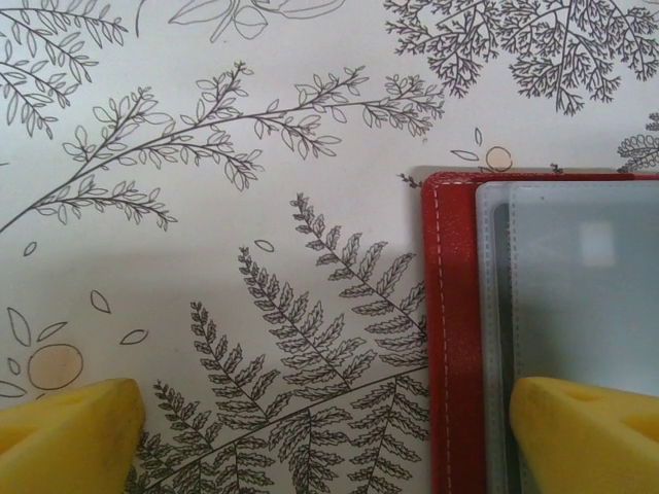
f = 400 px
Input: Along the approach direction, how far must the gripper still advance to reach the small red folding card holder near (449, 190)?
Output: About 2.9cm.
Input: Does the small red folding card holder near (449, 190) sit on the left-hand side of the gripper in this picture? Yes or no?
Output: No.
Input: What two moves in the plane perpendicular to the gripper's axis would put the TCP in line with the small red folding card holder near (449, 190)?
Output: Right 2.8cm, up 4.0cm.
